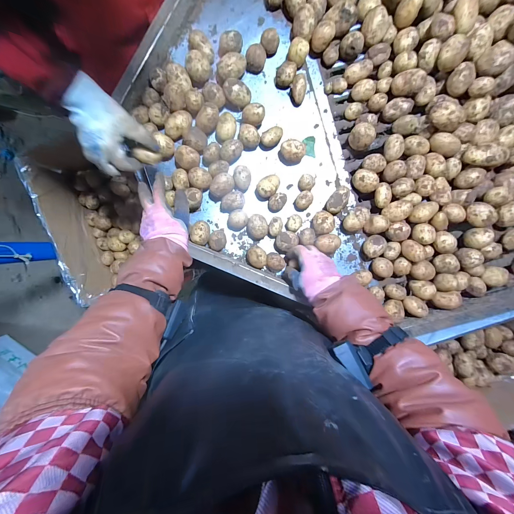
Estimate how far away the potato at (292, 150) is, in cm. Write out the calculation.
Edges: (278, 151), (306, 151)
Actual size ≈ 6.0 cm
Size in the image = 306 - 278 = 28 px
Focal length ≈ 230 px
Distance from the camera = focal length × actual size / size in the image = 230 × 6.0 / 28 = 49.3 cm
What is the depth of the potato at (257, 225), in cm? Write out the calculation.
Edges: (257, 214), (257, 240)
Actual size ≈ 5.9 cm
Size in the image = 240 - 214 = 26 px
Distance from the camera = focal length × actual size / size in the image = 230 × 5.9 / 26 = 52.2 cm
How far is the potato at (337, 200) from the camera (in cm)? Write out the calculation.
Edges: (347, 187), (330, 213)
Actual size ≈ 6.9 cm
Size in the image = √((347 - 330)² + (213 - 187)²) = 31 px
Distance from the camera = focal length × actual size / size in the image = 230 × 6.9 / 31 = 51.2 cm
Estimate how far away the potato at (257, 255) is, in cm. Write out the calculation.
Edges: (256, 244), (256, 268)
Actual size ≈ 5.2 cm
Size in the image = 268 - 244 = 24 px
Distance from the camera = focal length × actual size / size in the image = 230 × 5.2 / 24 = 49.8 cm
